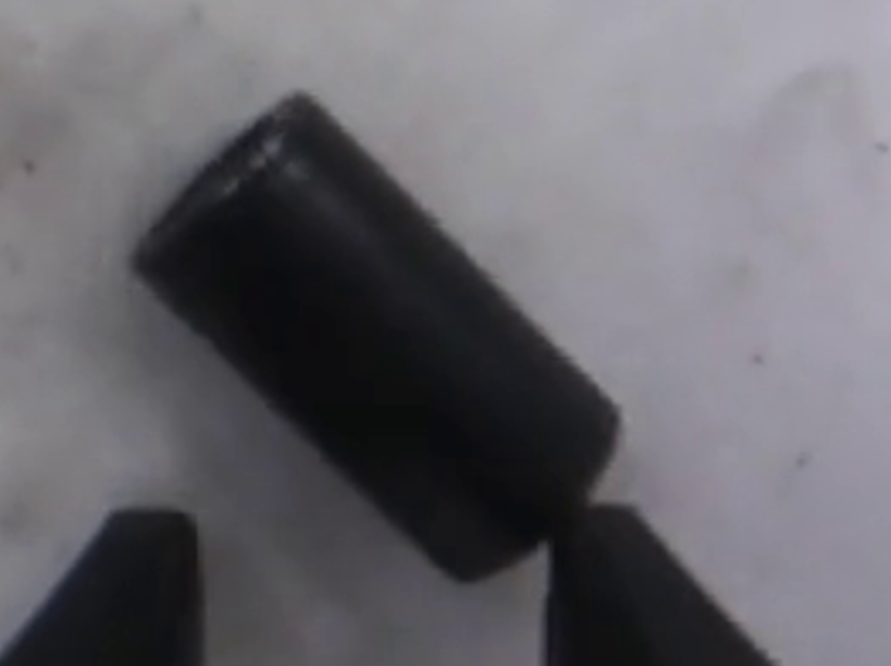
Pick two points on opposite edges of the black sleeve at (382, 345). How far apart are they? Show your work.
Real span: about 1.7 cm
Endpoints: (299, 429), (470, 258)
Apparent span = sqrt((470 - 299)^2 + (429 - 258)^2) = 242 px
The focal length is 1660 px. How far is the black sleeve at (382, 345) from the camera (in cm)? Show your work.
Depth = focal length * real span / apparent span = 1660 * 1.7 / 242 = 11.7 cm
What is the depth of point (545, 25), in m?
0.129
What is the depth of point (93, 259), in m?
0.125
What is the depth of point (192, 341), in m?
0.127
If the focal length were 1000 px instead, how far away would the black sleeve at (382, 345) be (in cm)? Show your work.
Depth = focal length * real span / apparent span = 1000 * 1.7 / 242 = 7.0 cm
